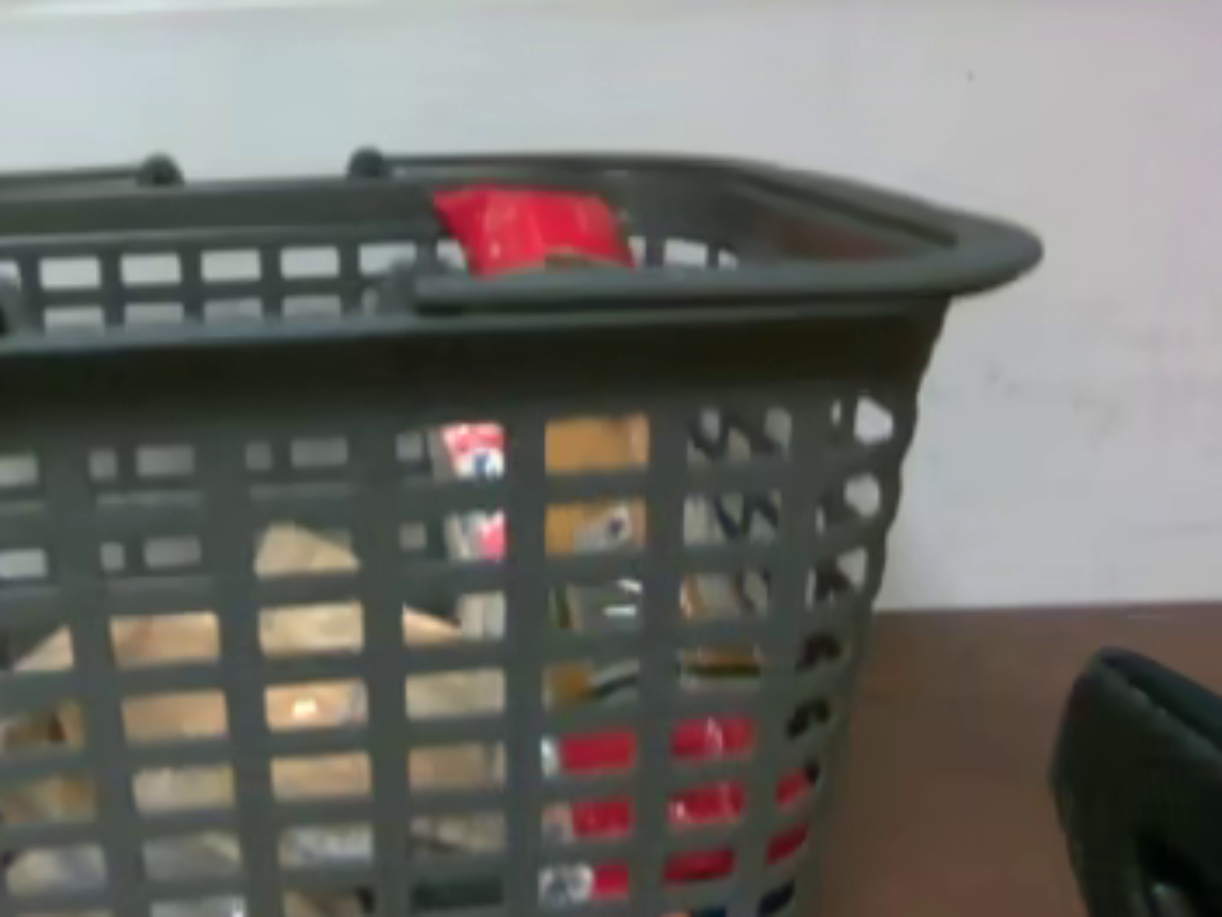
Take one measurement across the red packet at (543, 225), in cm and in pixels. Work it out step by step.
Real size ~ 7.2 cm
Opposite edges: (451, 233), (618, 220)
Apparent size = sqrt((618 - 451)**2 + (233 - 220)**2) = 168 px
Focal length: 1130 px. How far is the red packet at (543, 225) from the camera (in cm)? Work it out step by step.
Distance = focal length * real size / apparent size = 1130 * 7.2 / 168 = 48.4 cm
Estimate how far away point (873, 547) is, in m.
0.301
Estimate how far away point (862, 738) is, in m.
0.544
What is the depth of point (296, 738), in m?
0.288
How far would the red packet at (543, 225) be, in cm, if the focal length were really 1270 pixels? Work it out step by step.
Distance = focal length * real size / apparent size = 1270 * 7.2 / 168 = 54.4 cm
